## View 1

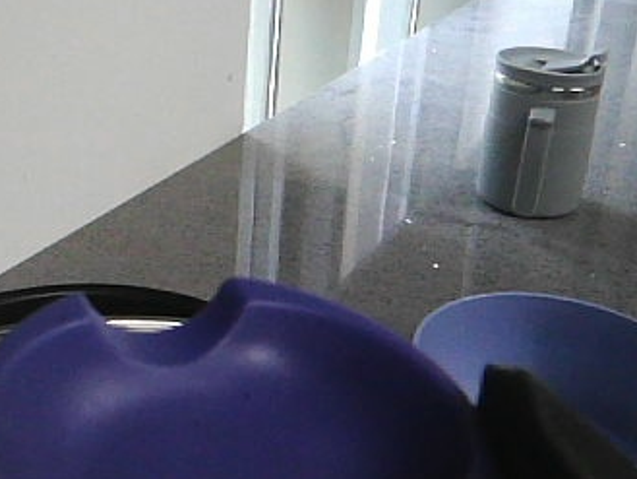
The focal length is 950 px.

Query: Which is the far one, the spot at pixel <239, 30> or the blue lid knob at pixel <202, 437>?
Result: the spot at pixel <239, 30>
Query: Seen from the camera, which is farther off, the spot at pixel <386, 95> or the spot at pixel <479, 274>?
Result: the spot at pixel <386, 95>
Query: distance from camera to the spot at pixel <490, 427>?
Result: approx. 10.8 cm
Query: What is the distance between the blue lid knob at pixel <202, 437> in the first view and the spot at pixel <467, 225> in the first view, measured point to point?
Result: approx. 68.8 cm
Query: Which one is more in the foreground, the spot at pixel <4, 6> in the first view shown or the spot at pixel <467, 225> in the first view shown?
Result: the spot at pixel <4, 6> in the first view shown
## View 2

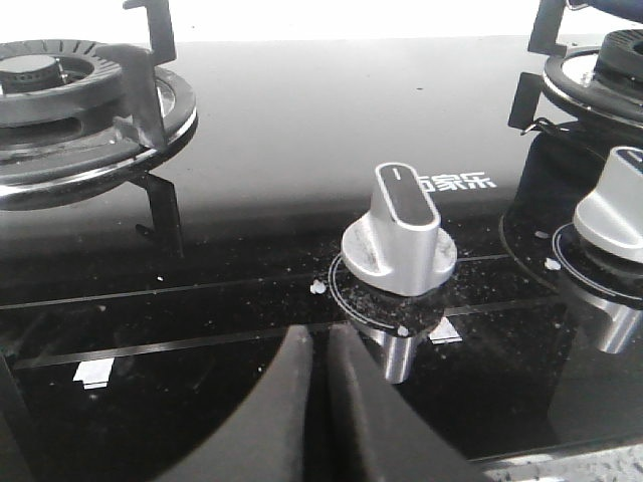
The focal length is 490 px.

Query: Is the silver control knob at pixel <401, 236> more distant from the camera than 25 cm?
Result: no
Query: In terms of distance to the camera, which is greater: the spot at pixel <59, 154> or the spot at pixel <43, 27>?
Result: the spot at pixel <43, 27>
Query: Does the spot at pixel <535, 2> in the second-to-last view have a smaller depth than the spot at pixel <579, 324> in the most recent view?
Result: no
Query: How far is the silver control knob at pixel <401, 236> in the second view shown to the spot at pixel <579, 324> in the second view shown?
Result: approx. 7.6 cm
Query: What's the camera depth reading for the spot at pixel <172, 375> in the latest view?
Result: approx. 15.8 cm
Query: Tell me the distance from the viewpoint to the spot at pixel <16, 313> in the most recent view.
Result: approx. 17.8 cm
